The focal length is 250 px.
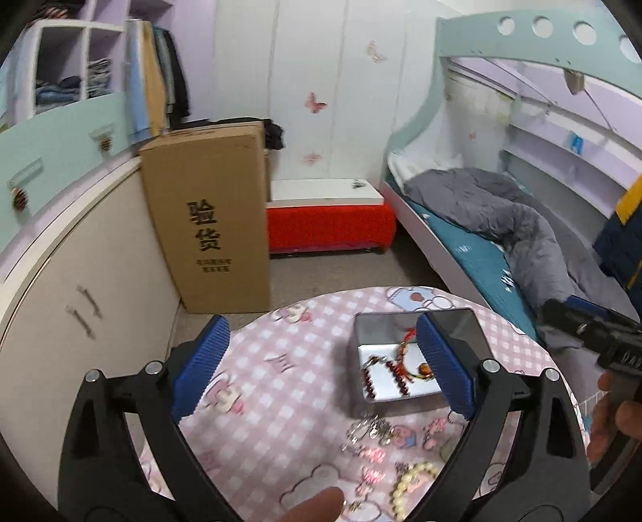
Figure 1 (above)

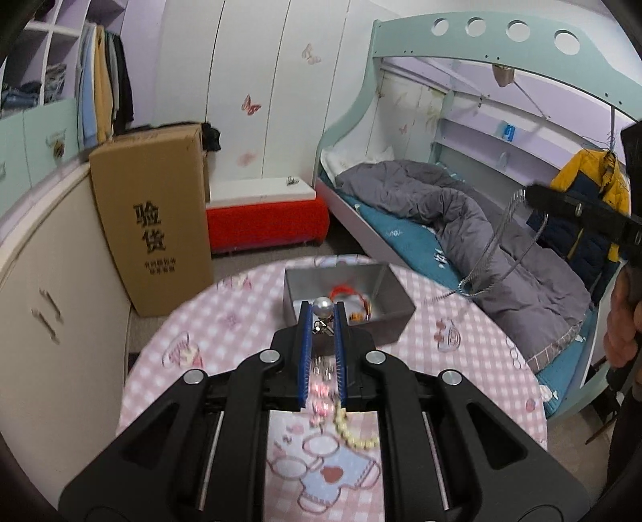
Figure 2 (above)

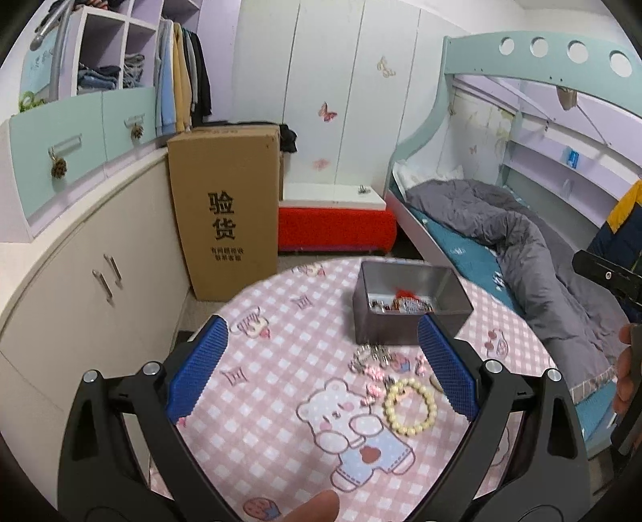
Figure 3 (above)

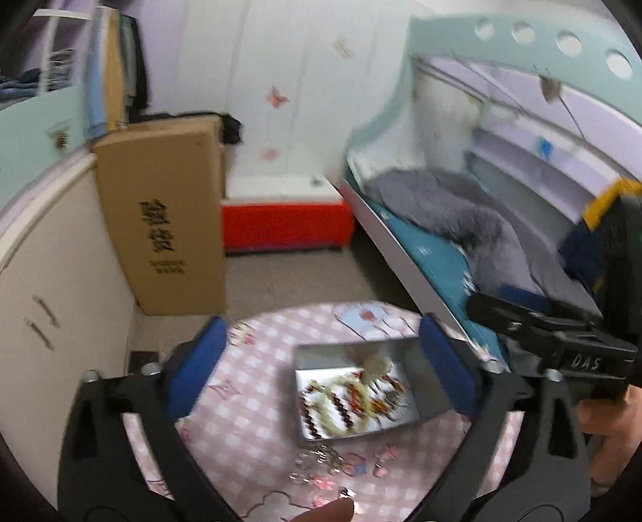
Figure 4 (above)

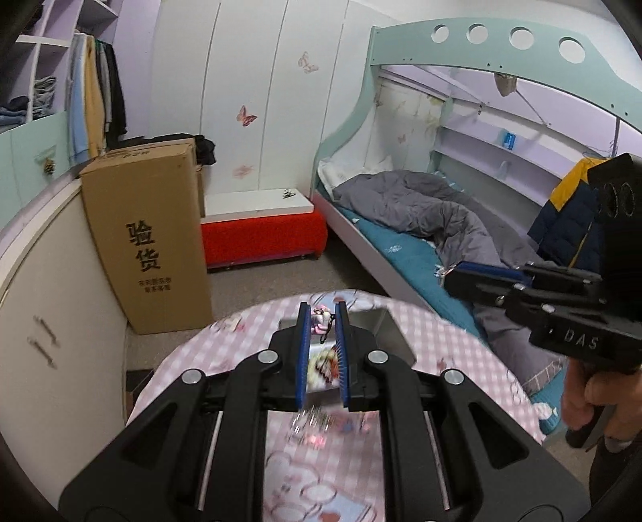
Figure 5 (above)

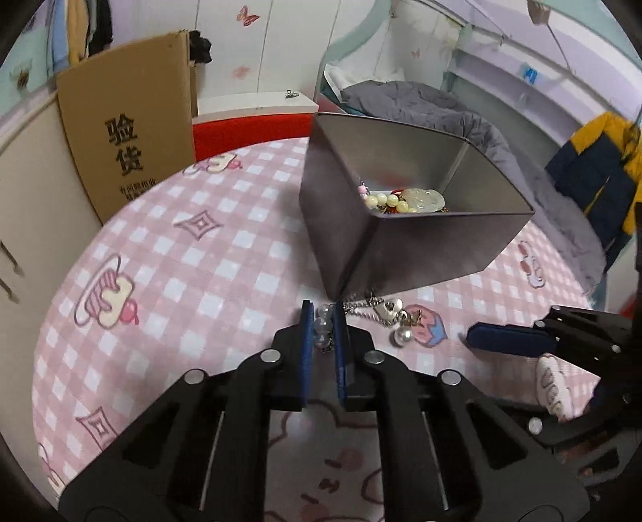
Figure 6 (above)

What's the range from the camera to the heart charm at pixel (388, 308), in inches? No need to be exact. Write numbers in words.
five inches
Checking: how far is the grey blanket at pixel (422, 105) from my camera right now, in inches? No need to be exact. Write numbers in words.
forty-three inches
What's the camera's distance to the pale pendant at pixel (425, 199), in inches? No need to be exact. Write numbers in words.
eight inches
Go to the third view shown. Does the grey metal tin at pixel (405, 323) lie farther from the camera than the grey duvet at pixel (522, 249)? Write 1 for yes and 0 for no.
0
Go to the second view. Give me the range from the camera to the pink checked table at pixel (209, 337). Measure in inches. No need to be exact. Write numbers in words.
eleven inches
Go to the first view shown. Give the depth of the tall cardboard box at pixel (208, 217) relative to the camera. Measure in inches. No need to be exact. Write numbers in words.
thirty-three inches
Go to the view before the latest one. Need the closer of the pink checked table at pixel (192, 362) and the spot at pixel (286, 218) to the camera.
the pink checked table at pixel (192, 362)
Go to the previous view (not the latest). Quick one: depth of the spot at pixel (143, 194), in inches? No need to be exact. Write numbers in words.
twenty-six inches
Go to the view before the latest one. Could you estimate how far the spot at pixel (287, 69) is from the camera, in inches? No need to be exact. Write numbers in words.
forty-seven inches
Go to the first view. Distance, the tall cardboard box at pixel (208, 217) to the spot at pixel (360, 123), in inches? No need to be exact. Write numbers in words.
forty-two inches
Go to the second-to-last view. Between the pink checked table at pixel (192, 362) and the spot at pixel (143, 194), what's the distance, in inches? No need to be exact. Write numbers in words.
twenty-six inches
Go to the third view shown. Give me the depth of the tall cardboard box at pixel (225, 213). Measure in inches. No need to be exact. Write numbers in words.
thirty-seven inches
